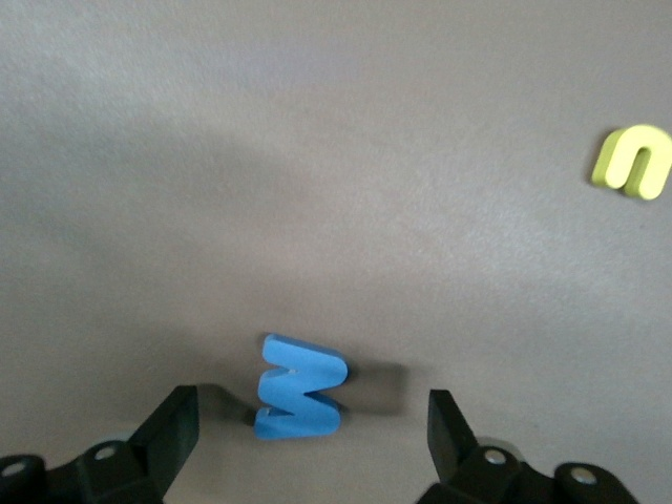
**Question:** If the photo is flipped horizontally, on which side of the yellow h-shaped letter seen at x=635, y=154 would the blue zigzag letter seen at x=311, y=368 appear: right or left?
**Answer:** Right

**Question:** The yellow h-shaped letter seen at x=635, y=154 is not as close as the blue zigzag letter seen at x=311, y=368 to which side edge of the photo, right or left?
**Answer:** Left

